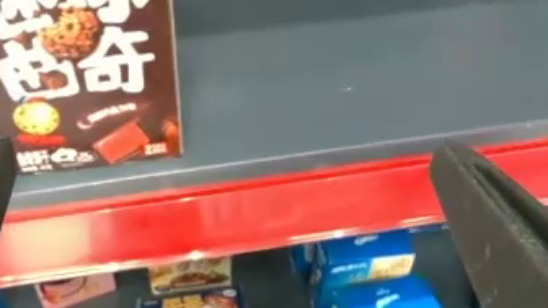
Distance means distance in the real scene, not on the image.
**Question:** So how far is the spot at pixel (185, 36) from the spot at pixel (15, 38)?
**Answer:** 6.0 inches

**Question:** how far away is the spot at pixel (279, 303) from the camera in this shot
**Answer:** 25.2 inches

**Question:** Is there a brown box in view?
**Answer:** yes

